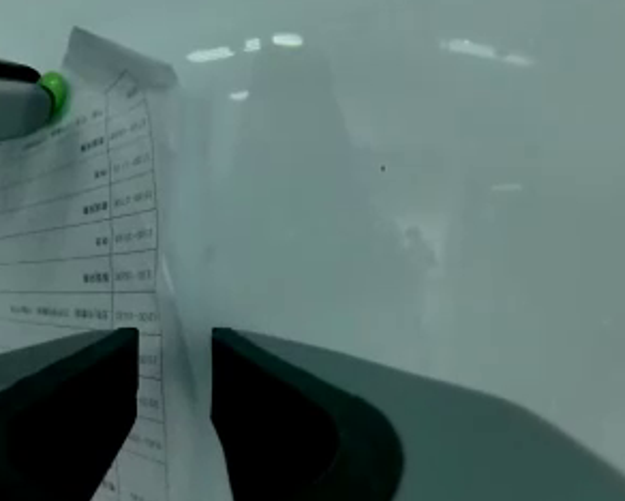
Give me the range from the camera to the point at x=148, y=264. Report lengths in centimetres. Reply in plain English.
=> In this image, the depth of the point at x=148, y=264 is roughly 11.2 centimetres.
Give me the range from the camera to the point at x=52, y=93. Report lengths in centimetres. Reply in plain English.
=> In this image, the depth of the point at x=52, y=93 is roughly 11.5 centimetres.
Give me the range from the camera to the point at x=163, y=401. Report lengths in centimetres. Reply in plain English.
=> In this image, the depth of the point at x=163, y=401 is roughly 11.0 centimetres.
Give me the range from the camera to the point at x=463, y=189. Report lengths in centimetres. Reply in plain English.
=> In this image, the depth of the point at x=463, y=189 is roughly 10.2 centimetres.
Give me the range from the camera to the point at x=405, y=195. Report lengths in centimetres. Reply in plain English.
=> In this image, the depth of the point at x=405, y=195 is roughly 10.4 centimetres.
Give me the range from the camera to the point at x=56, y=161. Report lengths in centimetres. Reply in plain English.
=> In this image, the depth of the point at x=56, y=161 is roughly 12.1 centimetres.
